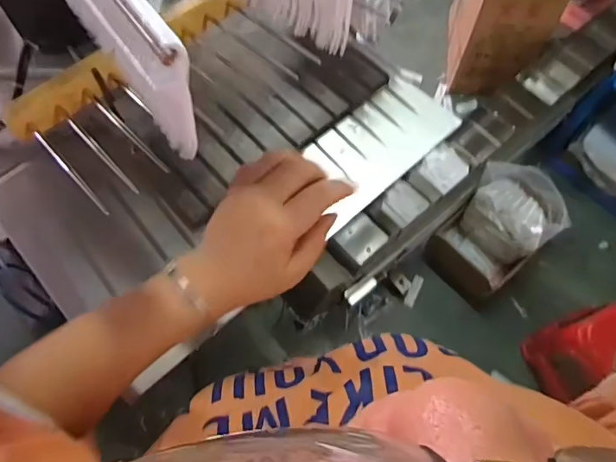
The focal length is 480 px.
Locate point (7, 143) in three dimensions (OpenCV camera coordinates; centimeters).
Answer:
(-34.6, -10.0, 54.5)

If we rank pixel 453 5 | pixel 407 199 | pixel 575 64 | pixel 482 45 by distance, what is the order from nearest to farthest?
1. pixel 407 199
2. pixel 575 64
3. pixel 482 45
4. pixel 453 5

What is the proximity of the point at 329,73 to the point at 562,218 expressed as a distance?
983mm

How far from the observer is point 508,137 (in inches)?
56.25

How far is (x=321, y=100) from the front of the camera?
583 mm

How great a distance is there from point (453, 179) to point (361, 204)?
2.717ft

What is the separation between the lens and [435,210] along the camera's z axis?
1.293m

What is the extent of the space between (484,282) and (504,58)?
859 millimetres

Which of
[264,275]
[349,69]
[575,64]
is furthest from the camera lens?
[575,64]

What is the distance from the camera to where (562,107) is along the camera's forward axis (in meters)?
1.487

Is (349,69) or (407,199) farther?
(407,199)

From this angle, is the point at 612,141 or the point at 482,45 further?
the point at 482,45

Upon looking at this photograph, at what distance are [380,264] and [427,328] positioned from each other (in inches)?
14.91

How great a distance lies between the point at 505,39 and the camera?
1.656 metres

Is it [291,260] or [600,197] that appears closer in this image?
[291,260]

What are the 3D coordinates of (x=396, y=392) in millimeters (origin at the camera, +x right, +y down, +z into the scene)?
(58, 107, 320)

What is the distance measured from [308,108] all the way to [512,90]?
3.481 ft

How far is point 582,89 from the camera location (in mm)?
1442

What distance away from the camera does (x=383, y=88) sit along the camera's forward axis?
594 millimetres

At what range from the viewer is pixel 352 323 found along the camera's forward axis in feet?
4.884

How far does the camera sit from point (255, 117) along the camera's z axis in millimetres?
558

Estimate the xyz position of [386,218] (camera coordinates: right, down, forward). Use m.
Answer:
(0.212, -0.035, 1.309)

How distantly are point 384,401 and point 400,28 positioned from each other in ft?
6.762
